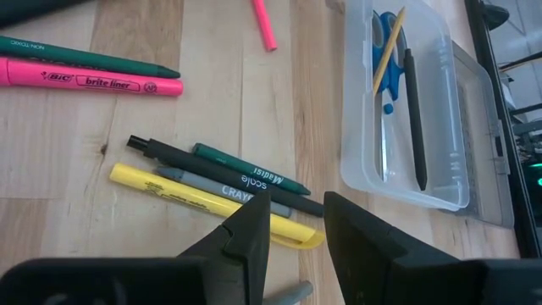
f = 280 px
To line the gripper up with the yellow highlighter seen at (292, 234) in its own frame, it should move 0.002 m right and 0.055 m down.
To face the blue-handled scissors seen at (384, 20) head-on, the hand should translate 0.106 m right and 0.086 m up.
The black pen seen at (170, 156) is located 0.077 m from the end effector's fingertips.
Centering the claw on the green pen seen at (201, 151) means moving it 0.051 m left and 0.002 m up.
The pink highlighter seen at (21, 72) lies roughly 0.132 m from the fingertips.
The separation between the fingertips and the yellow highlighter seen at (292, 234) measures 0.076 m.
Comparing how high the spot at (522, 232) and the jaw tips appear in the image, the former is lower.
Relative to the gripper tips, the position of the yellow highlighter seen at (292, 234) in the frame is lower.
